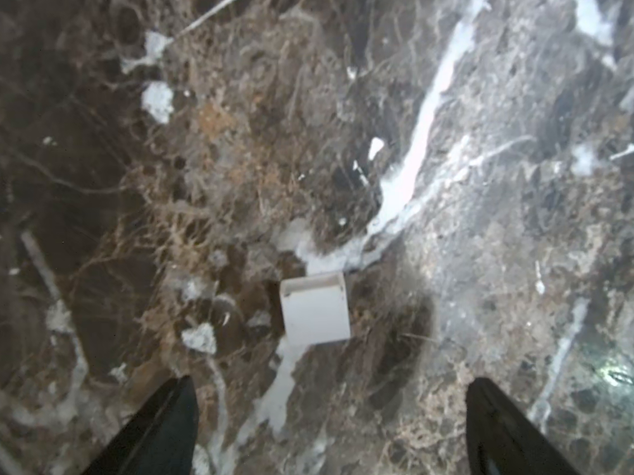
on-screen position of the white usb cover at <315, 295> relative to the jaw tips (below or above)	Above.
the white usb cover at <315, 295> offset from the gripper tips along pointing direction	0.7 inches.
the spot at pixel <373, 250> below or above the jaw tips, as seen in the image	Above.
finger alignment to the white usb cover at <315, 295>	0.1 inches left, 0.6 inches up.
